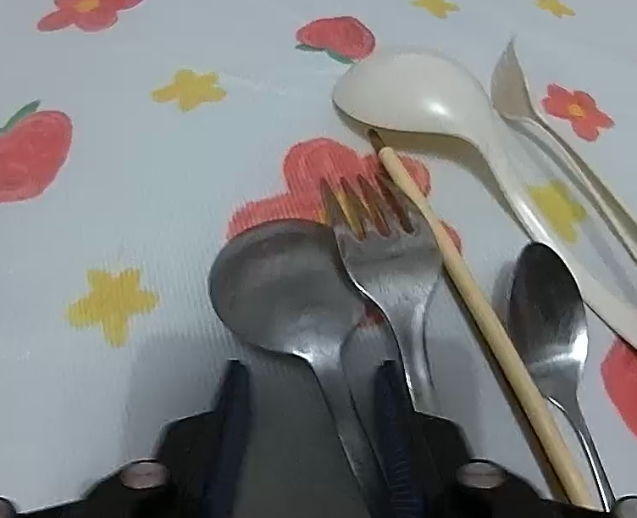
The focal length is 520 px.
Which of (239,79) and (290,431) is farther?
(239,79)

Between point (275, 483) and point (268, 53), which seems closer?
point (275, 483)

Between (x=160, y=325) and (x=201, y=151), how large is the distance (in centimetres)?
6.6

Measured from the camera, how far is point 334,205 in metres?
0.157

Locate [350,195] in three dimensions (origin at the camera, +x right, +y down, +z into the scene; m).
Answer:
(0.010, -0.020, 0.161)

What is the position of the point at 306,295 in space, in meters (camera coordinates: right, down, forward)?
(-0.003, 0.009, 0.135)

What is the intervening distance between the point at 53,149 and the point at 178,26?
86 millimetres

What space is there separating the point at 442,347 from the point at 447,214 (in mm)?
47

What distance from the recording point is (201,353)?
13.5 cm

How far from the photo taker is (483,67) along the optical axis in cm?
21.4

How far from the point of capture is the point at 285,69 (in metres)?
0.200

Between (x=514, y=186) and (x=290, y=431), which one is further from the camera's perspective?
(x=514, y=186)

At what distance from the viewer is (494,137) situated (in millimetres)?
168

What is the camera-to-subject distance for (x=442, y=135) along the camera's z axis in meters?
0.168

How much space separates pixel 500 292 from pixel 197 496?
10.8cm

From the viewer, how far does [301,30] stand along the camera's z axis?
218mm

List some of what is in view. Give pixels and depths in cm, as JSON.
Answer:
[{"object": "white plastic fork", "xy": [513, 89], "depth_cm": 19.0}, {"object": "small metal spoon", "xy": [548, 315], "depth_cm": 13.3}, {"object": "large metal spoon", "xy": [281, 290], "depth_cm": 13.7}, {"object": "white ladle spoon", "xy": [425, 95], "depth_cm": 17.0}, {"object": "pale wooden chopstick", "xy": [476, 315], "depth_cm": 13.9}, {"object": "metal fork", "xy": [383, 247], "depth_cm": 13.8}]

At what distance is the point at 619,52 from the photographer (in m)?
0.240
